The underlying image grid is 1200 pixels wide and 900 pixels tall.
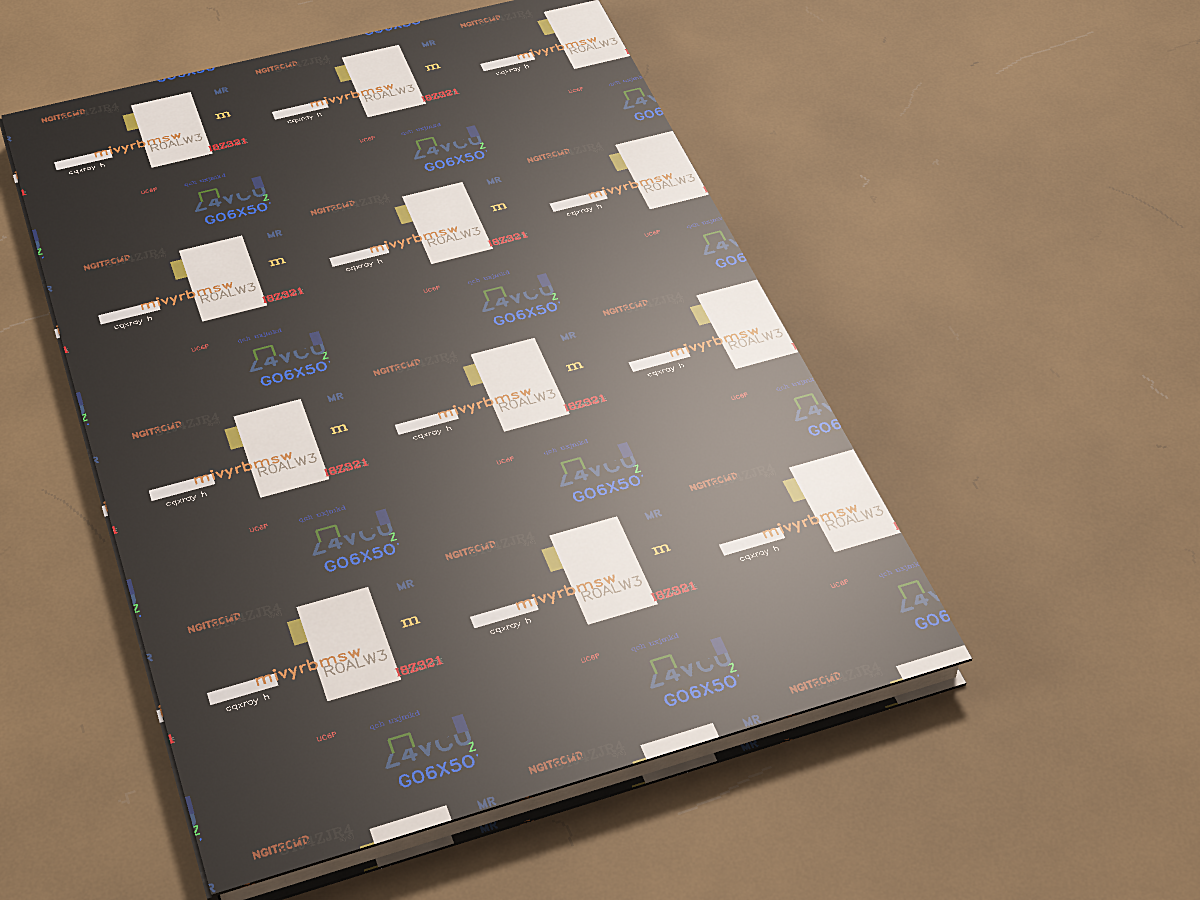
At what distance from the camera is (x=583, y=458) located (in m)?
0.477

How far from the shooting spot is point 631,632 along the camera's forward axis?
1.466 feet

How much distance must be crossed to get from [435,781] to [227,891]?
4.6cm

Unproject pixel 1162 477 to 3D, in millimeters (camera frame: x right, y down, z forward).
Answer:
(128, 6, 487)

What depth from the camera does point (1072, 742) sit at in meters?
0.442

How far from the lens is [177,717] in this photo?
17.06 inches

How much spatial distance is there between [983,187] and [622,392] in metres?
0.123

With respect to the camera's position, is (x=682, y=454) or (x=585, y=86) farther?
(x=585, y=86)

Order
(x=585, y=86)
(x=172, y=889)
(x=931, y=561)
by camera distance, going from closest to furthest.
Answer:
(x=172, y=889) < (x=931, y=561) < (x=585, y=86)

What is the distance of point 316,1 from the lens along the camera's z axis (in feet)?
1.957

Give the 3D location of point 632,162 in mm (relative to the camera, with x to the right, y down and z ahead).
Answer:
(8, -73, 539)

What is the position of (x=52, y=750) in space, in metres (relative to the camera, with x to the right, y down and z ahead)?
(-0.113, 0.062, 0.440)

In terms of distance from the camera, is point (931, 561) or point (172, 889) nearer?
point (172, 889)

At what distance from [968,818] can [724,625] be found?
0.064 m

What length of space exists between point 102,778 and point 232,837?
37 mm

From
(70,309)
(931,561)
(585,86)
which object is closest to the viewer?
(931,561)

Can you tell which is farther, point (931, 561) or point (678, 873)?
point (931, 561)

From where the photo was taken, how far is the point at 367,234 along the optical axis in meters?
0.523

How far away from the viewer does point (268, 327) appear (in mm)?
503

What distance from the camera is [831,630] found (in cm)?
44.7

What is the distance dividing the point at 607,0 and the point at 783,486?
0.614ft

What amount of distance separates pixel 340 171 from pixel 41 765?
0.175 meters

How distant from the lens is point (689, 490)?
0.471m
